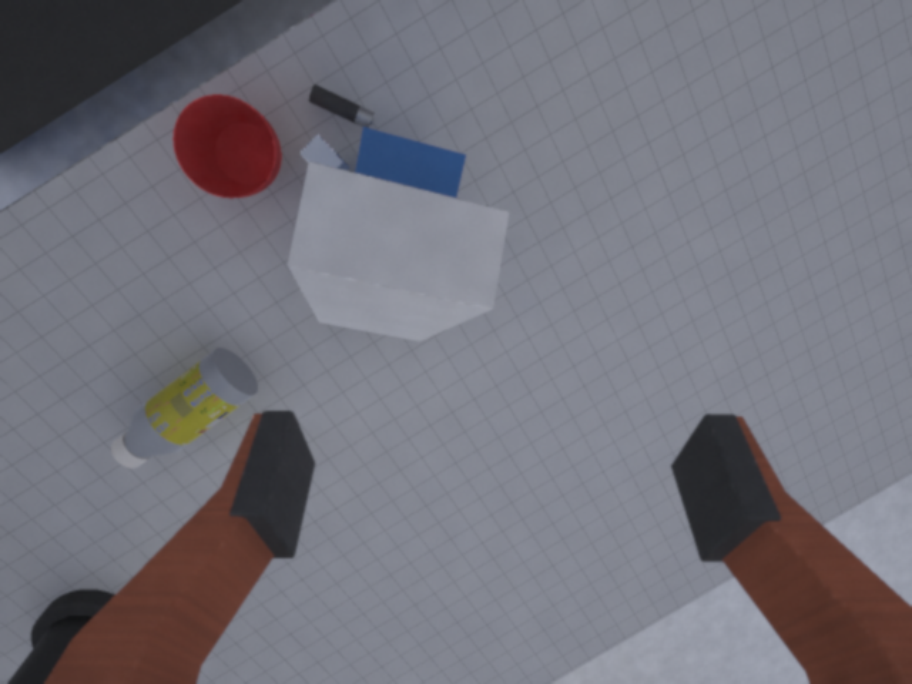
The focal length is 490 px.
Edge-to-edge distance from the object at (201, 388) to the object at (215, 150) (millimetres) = 129
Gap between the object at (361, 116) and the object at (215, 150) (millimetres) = 37
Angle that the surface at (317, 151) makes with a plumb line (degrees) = 90
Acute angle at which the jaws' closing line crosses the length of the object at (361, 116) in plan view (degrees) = 23
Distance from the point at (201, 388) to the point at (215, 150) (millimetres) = 192
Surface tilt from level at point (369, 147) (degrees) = 0
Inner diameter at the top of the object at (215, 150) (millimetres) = 66
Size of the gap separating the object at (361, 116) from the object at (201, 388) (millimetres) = 217
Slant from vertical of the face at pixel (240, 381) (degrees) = 1
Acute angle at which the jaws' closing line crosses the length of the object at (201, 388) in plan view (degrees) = 36
